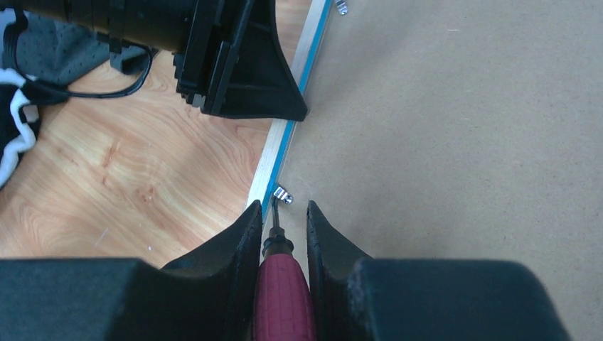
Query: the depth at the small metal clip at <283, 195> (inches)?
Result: 9.6
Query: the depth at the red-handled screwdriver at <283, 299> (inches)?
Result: 3.6
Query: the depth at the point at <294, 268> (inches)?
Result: 4.0
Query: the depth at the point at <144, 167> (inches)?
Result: 12.7
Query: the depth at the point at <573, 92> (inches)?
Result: 7.5
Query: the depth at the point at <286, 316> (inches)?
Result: 3.4
